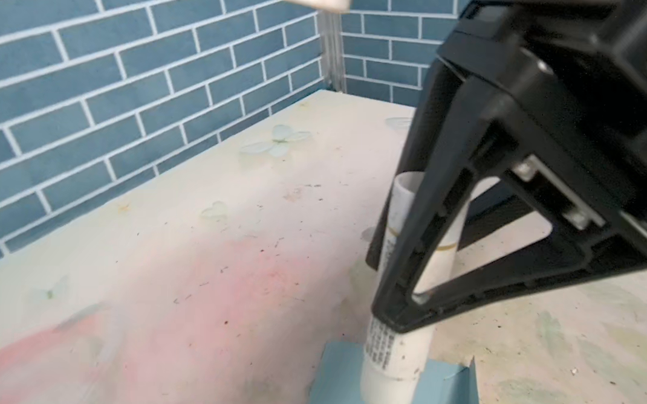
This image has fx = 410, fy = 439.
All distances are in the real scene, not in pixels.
Please compute the straight-line distance between point x=33, y=257 and point x=430, y=232.
roughly 52.2 cm
What depth does the camera see point x=48, y=128 at?
That's 50.5 cm.
Ranking point x=33, y=257 and point x=470, y=122 by distance from the camera, which comes out farther?
That's point x=33, y=257.
